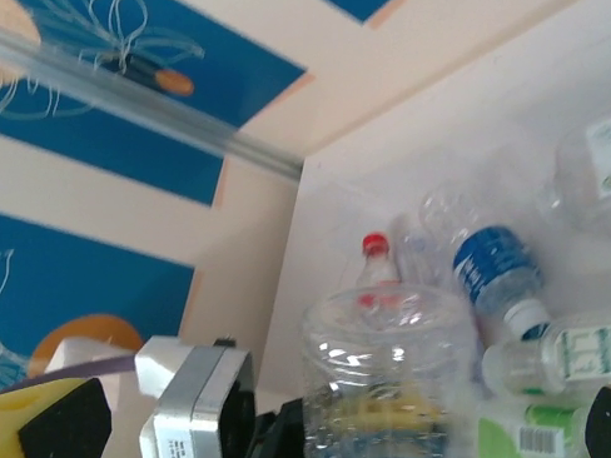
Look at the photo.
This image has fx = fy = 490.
[request] If the centre marker had to be moved to sit on the green label at pixel (523, 436), should the marker go left or right?
[reply] right
[request] Of the two sideways gaps around the blue-labelled bottle at pixel (490, 264), is the gap to the left border the larger one?
[reply] yes
[request] In top-left-origin pixel coordinates, is the y of the blue-labelled bottle at pixel (490, 264) minus the y of the green label at pixel (523, 436) negative or positive?
[reply] negative
[request] Answer false or true: in the wrist camera view, the gripper is to the left of the blue-labelled bottle at pixel (490, 264).
[reply] true
